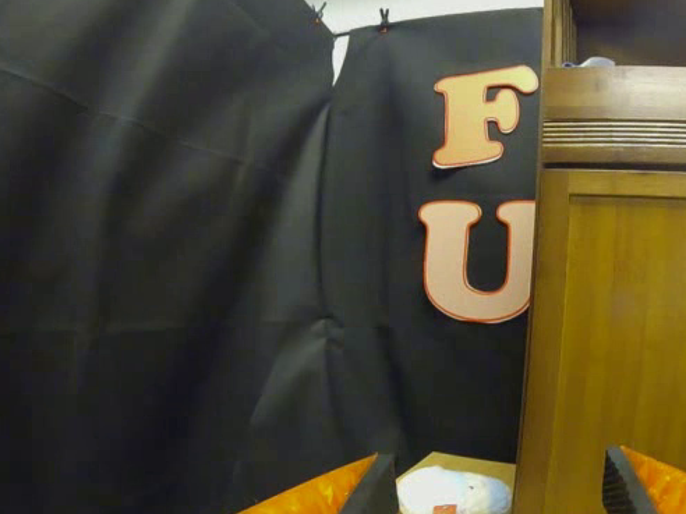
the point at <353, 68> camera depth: 49.9 inches.
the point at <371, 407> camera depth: 43.3 inches.
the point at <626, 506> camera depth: 3.8 inches.
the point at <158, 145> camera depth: 32.3 inches.
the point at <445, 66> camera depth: 44.8 inches.
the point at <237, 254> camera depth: 40.1 inches.
